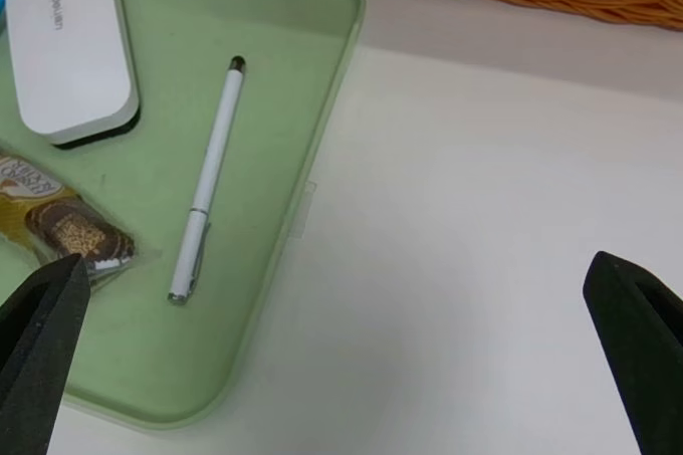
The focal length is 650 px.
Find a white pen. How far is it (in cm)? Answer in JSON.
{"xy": [199, 214], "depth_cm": 32.2}
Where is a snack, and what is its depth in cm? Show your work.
Pixel: (12, 196)
Endpoints: (11, 241), (51, 176)
Apparent size = √((51 - 11)² + (241 - 176)²) = 76 px
Real size ≈ 3.7 cm
Depth = focal length × real size / apparent size = 650 × 3.7 / 76 = 31.6 cm
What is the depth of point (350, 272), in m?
0.31
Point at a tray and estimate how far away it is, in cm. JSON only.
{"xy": [221, 0], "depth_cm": 36.8}
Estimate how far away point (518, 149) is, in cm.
31.5
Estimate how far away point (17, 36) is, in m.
0.35
